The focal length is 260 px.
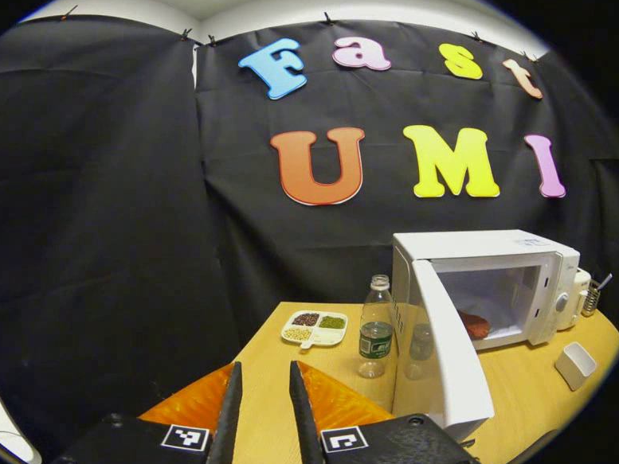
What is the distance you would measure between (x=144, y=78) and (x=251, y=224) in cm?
70.2

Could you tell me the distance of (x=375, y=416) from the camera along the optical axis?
0.235 ft

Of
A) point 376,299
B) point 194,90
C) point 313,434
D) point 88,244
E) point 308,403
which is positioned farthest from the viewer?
point 194,90

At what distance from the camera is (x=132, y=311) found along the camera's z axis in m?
0.545

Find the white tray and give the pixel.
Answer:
(576, 362)

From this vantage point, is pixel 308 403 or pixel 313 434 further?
pixel 308 403

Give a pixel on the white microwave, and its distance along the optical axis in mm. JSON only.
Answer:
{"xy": [483, 255], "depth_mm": 349}

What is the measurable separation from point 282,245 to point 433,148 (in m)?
0.637

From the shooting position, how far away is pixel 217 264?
0.785 metres

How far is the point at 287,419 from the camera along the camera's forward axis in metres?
0.278

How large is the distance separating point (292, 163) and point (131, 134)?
512 mm

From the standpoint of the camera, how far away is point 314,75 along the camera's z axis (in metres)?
0.768

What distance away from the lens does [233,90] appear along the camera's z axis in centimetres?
79.0

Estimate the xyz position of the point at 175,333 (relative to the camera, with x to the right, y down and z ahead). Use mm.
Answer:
(-406, 353, 645)

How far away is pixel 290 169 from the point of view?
0.792 metres

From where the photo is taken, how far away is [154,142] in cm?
61.9

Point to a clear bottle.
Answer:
(375,323)

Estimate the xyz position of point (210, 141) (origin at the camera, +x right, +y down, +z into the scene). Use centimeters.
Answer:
(-33.2, -37.1, 79.5)

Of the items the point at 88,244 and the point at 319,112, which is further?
the point at 319,112

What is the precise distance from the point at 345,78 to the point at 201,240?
2.686ft
